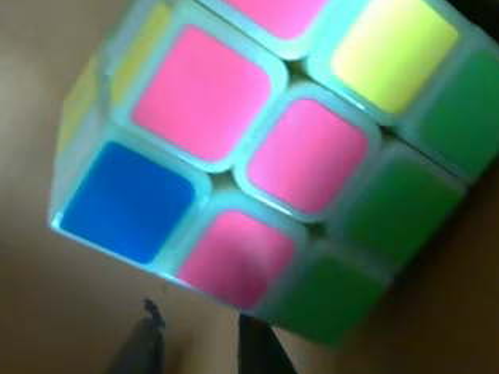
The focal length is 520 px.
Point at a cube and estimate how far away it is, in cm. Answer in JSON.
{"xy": [315, 142], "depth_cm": 7.2}
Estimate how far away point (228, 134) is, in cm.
7.0
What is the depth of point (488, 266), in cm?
7.4
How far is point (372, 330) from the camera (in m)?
0.09
